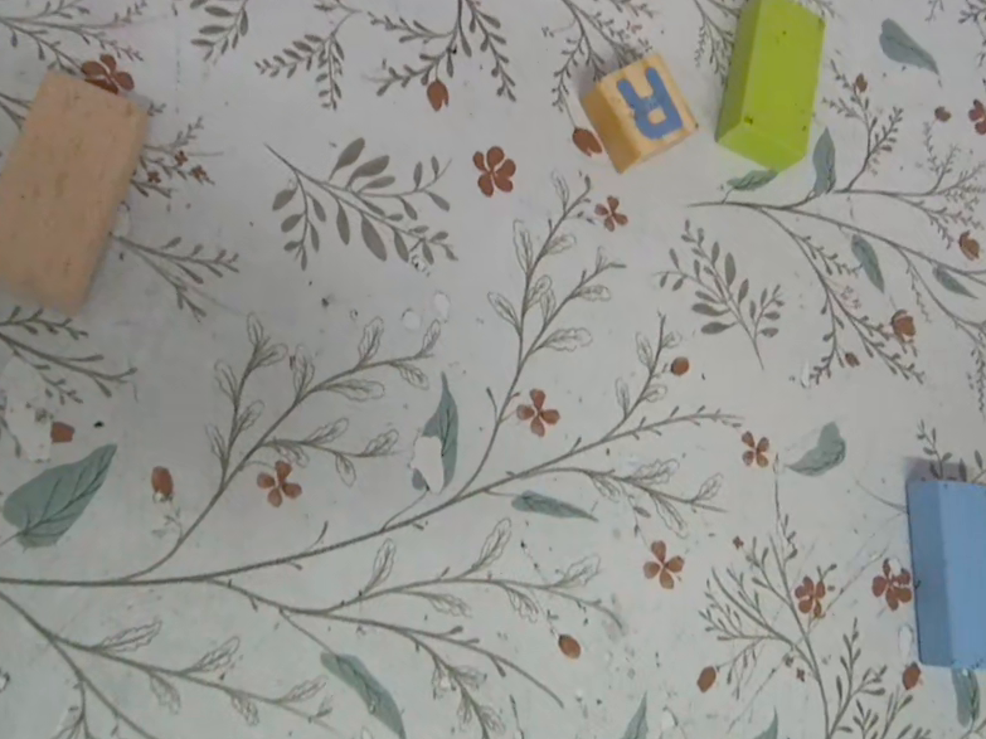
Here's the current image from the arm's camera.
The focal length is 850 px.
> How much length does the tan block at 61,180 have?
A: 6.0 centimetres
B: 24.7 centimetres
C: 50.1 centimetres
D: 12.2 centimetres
A
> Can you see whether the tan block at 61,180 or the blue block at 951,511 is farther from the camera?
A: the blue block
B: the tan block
A
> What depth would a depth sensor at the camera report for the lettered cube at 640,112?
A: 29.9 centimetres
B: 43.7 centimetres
A
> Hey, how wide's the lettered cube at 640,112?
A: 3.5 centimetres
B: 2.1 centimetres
A
